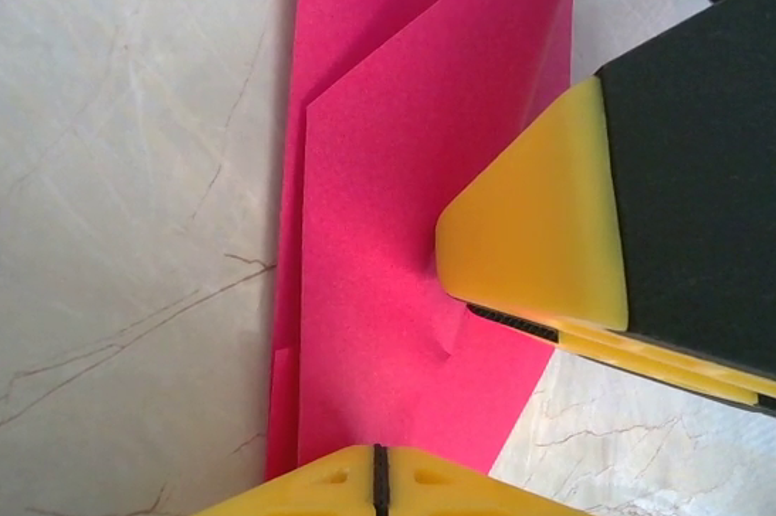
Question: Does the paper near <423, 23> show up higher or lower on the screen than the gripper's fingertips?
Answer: The paper near <423, 23> is higher in the picture.

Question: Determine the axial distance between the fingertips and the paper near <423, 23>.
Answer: The paper near <423, 23>: 0.049 m.

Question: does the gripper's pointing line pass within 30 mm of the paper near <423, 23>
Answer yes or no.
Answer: no

